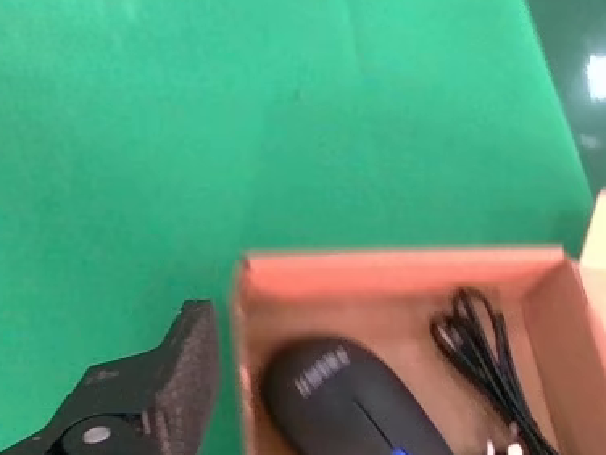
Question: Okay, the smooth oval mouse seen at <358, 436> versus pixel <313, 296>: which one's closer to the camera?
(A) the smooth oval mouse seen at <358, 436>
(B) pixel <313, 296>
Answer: A

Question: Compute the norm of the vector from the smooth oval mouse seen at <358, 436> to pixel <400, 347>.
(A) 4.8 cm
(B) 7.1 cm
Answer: B

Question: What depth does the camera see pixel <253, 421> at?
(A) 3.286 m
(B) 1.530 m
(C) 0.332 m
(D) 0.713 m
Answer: C

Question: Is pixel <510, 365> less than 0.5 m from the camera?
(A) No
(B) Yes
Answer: B

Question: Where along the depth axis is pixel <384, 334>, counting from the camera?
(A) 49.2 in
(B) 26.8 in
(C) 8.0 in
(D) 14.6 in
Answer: D

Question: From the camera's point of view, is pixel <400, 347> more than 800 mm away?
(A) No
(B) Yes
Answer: A

